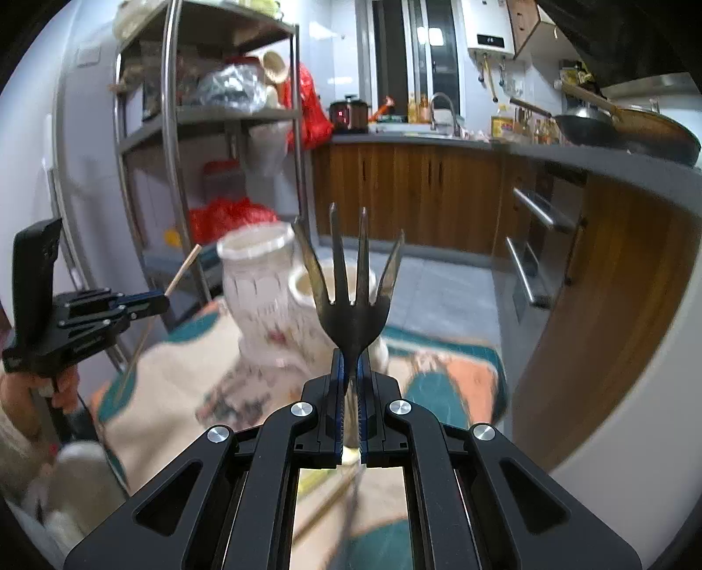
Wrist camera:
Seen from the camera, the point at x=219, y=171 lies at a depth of 85.9 centimetres.
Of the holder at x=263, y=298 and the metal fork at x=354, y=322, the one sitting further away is the holder.
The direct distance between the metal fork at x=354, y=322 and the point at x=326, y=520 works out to 17.7 centimetres.
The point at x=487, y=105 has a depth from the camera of 145.4 centimetres.
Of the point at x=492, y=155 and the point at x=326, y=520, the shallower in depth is the point at x=326, y=520.
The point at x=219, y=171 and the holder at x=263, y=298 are 86.9 centimetres apart.
